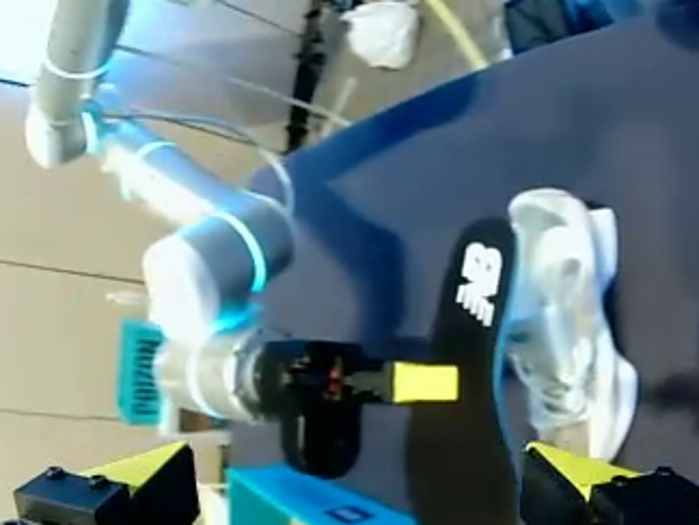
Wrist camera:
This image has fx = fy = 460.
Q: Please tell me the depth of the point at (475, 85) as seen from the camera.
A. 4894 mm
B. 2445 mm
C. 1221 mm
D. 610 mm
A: D
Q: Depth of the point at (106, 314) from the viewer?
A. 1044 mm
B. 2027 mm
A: B
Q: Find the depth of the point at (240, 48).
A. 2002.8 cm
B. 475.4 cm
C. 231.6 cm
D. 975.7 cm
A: C
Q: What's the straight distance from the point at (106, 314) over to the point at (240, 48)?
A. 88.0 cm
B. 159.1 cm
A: B
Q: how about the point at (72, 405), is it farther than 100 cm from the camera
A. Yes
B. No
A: A
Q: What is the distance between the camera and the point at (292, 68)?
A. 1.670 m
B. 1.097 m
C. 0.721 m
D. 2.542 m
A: D
